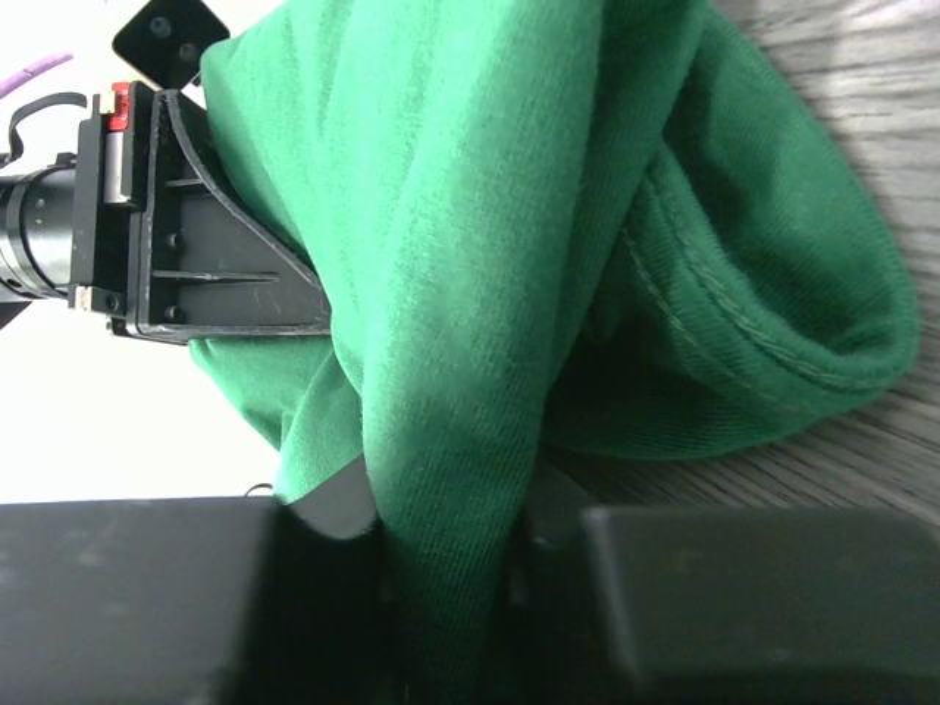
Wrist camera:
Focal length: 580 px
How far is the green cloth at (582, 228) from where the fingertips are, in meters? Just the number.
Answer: 0.070
